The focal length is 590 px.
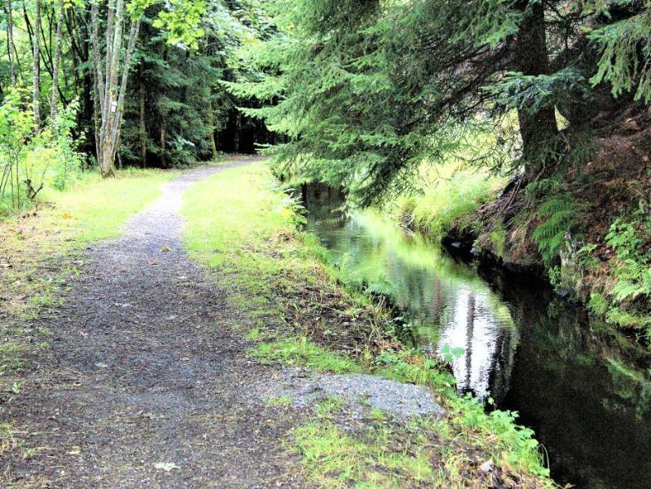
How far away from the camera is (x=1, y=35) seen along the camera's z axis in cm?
2560

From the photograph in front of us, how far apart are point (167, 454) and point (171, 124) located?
72.4 ft

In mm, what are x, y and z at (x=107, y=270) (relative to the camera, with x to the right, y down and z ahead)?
(-2772, 333, 7458)

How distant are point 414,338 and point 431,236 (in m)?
7.89

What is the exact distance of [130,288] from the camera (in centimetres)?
683

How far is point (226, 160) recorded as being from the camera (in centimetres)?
3005

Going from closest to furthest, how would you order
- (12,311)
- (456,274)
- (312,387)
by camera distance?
(312,387), (12,311), (456,274)

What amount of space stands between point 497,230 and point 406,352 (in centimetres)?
746

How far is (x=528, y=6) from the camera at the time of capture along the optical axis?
25.8 feet

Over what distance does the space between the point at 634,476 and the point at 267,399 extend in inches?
125

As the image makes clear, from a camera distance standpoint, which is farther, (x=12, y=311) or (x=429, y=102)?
(x=429, y=102)

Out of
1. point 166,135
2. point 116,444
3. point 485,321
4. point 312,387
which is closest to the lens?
point 116,444

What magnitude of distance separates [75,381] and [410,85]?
6684 mm

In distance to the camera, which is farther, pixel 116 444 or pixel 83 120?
pixel 83 120

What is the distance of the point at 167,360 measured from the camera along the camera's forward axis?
4.98 m

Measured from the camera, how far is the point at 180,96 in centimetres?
2379

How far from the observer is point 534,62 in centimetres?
922

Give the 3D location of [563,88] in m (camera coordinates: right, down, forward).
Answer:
(3.01, -1.98, 7.55)

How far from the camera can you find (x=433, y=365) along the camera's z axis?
5891 millimetres

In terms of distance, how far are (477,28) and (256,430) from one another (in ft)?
21.7

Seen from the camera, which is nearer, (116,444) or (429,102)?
(116,444)

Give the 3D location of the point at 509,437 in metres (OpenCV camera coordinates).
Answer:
(1.35, 1.42, 4.44)

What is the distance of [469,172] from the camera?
1625 centimetres
